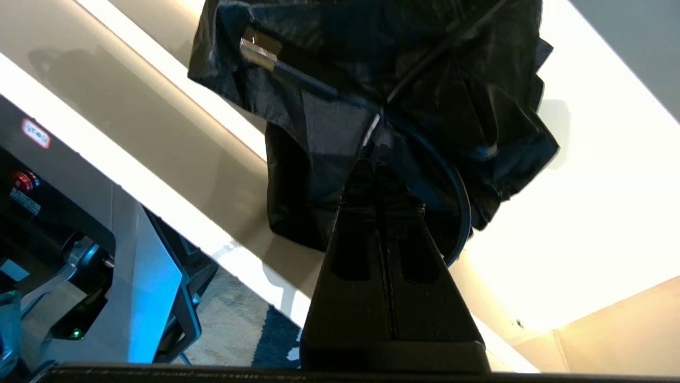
What distance is the drawer floor located at (585,186) from the camera at? Measure in cm. A rough figure will do. Just the number.
21
When you look at this photo, can you tell me which of the two, the umbrella located at (372,80) or point (226,296), is positioned farther away from the camera that took it?
point (226,296)
Could you figure out which of point (646,63) and point (314,111) is farther away?
point (646,63)
